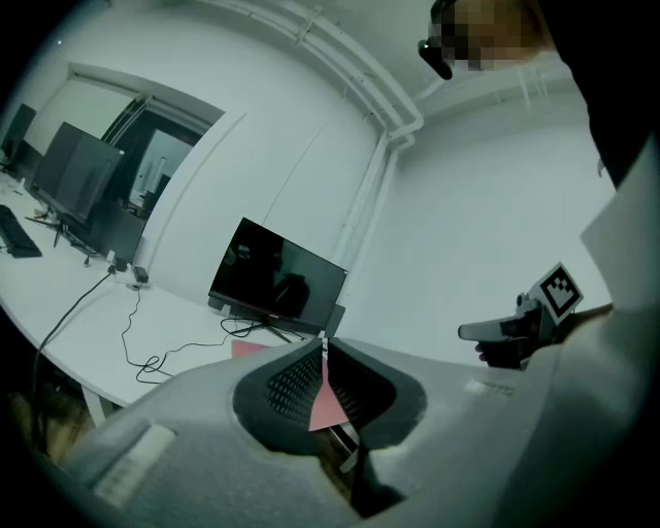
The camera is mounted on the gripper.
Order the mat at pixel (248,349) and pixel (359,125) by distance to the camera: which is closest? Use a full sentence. Of the mat at pixel (248,349) and pixel (359,125), nearest the camera position is the mat at pixel (248,349).
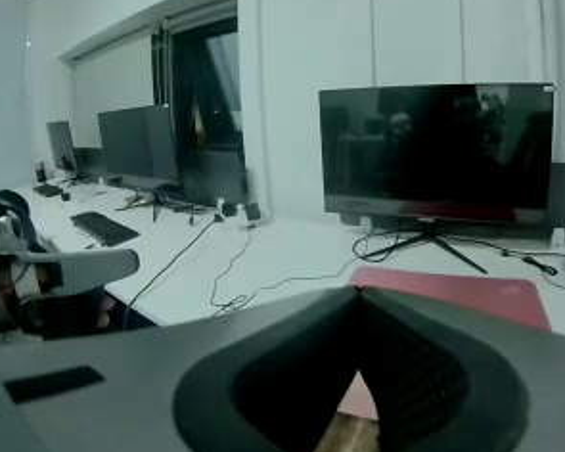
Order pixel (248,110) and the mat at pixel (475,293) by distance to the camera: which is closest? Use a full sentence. Of pixel (248,110) and the mat at pixel (475,293), nearest the camera position is the mat at pixel (475,293).
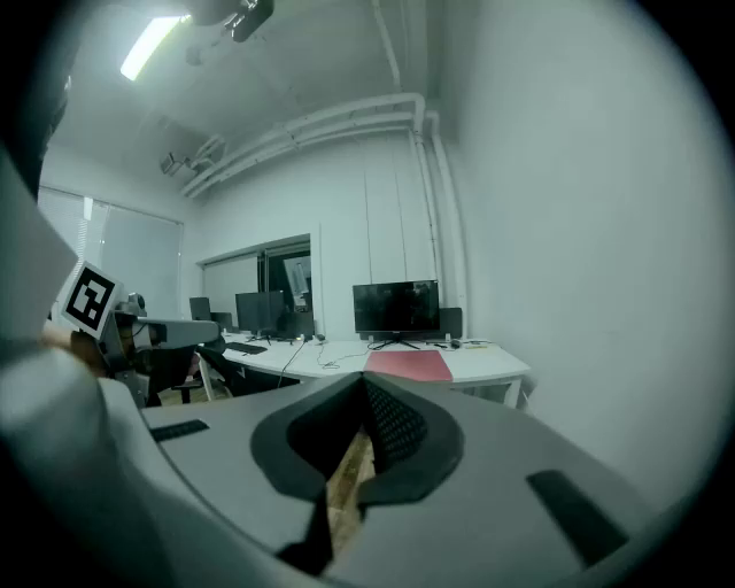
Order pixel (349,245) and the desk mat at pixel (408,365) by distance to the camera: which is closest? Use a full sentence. Of pixel (349,245) and the desk mat at pixel (408,365), nearest the camera position is the desk mat at pixel (408,365).
